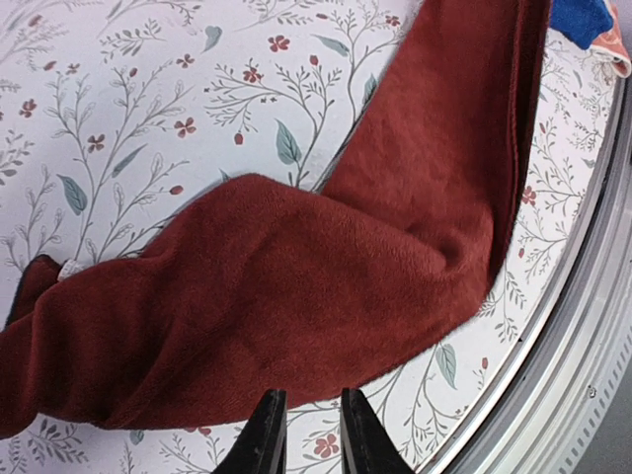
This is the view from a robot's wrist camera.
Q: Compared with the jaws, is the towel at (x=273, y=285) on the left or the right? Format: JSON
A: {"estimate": "left"}
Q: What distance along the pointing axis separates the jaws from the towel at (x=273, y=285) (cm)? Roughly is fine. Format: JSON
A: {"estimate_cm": 8}
